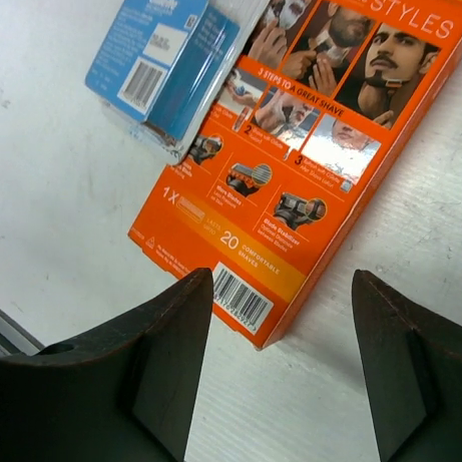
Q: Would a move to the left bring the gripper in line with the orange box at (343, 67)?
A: no
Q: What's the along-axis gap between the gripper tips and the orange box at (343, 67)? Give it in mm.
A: 89 mm
